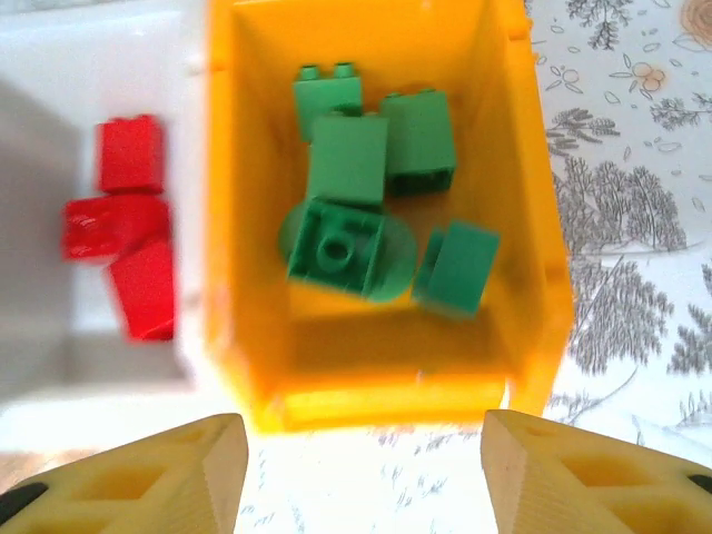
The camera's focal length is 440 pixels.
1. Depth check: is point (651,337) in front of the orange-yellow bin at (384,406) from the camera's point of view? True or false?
false
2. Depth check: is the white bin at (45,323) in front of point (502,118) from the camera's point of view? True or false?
false
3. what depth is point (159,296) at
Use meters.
0.197
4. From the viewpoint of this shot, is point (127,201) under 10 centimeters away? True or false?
false
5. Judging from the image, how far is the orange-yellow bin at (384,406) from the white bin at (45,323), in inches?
6.8
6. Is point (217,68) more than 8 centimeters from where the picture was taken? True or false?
true
